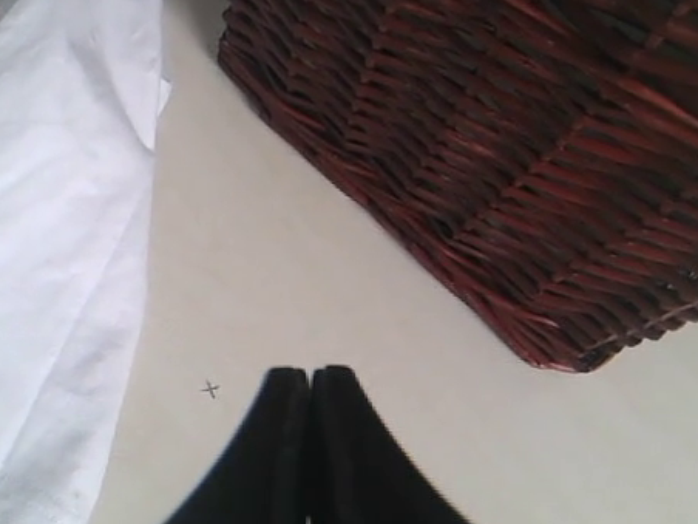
[request] In the approach direction, what's the distance between the fingertips and the sleeve located at <13, 381>?
[reply] Approximately 181 mm.
